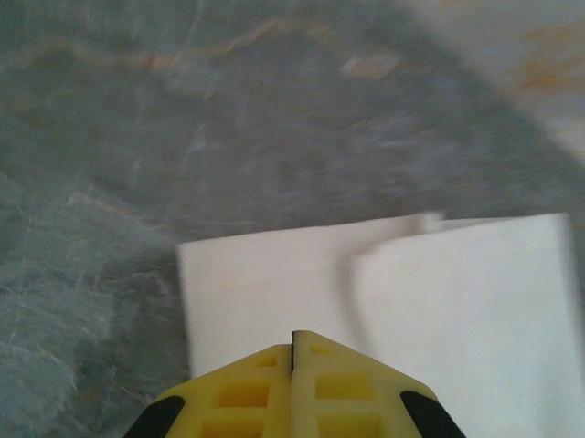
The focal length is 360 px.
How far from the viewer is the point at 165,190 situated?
14.6 cm

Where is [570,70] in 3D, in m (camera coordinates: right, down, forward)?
(0.156, -0.082, 0.197)

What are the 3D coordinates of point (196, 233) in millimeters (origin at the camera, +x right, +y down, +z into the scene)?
(-38, 5, 148)

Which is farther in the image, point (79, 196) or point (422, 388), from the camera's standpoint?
point (79, 196)

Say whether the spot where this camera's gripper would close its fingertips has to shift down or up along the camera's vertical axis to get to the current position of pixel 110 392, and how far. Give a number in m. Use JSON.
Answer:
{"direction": "down", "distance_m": 0.028}

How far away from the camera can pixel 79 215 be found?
0.13 m

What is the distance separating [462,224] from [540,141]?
0.09m

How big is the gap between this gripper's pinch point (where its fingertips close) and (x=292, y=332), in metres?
0.06

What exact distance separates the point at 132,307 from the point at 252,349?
50 mm

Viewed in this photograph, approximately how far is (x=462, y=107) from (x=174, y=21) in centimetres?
16.5

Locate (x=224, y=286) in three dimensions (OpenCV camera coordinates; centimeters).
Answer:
(-2.6, 2.8, 14.8)

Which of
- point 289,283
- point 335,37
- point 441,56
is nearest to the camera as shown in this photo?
point 289,283

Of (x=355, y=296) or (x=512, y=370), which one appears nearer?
(x=355, y=296)

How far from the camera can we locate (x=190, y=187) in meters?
0.15

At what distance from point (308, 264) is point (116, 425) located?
9.6 centimetres

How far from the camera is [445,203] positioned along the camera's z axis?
19.6cm

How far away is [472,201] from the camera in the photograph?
0.20 metres

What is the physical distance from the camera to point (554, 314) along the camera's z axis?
0.700 feet

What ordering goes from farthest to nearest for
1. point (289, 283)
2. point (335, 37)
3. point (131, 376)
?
point (335, 37) → point (289, 283) → point (131, 376)

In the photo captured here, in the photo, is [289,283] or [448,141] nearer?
[289,283]

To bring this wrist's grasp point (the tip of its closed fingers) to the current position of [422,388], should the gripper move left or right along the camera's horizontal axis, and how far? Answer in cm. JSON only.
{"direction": "right", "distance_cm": 2.3}

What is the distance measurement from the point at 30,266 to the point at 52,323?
0.02 meters

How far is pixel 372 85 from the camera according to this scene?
191 millimetres

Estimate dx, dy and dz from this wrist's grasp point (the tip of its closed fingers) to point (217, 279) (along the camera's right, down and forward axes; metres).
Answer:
(-0.030, -0.010, 0.054)

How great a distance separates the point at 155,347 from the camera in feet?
0.45

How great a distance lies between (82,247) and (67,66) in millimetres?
72

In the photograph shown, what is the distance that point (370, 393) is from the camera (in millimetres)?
66
